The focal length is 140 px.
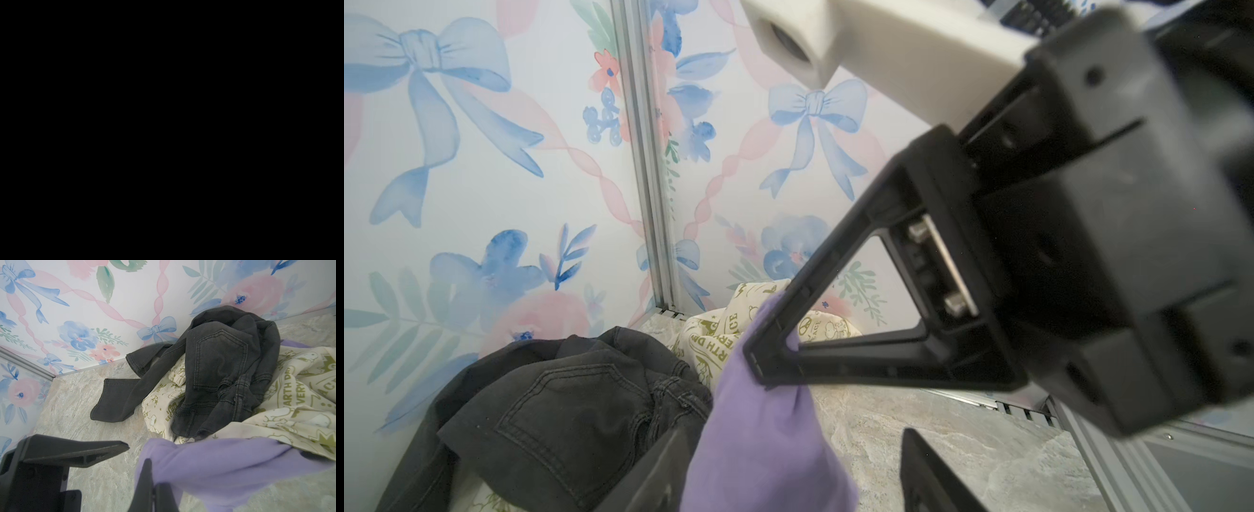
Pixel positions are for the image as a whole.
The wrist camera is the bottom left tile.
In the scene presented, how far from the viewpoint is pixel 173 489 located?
7.9cm

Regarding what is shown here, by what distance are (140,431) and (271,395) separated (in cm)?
33.7

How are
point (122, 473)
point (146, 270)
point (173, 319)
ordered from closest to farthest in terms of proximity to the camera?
point (146, 270) < point (122, 473) < point (173, 319)

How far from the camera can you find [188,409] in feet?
1.068

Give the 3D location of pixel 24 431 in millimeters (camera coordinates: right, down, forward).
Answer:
(-703, 209, 619)

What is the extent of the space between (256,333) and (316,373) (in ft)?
0.380

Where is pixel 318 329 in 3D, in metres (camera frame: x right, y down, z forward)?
(0.370, -0.131, 0.393)

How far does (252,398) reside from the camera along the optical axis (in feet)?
0.818

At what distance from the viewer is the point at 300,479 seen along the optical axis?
295 millimetres

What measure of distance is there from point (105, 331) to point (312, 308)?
2.045 ft

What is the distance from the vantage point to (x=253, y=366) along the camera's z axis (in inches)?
11.40

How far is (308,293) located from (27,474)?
61.8cm

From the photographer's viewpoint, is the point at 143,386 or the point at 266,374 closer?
the point at 266,374

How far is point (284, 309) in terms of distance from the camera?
1.416 ft

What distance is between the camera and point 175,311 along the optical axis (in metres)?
0.432

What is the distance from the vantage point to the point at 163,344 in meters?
0.487

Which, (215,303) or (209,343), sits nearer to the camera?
(209,343)
